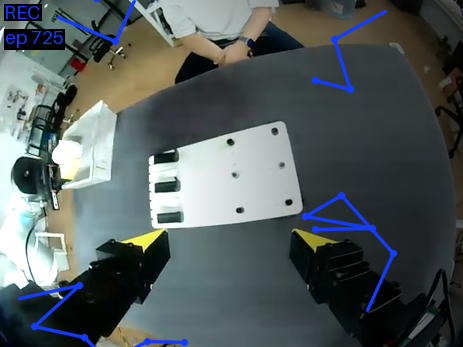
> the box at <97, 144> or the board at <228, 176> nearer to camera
the board
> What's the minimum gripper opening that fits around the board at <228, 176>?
about 6.3 in
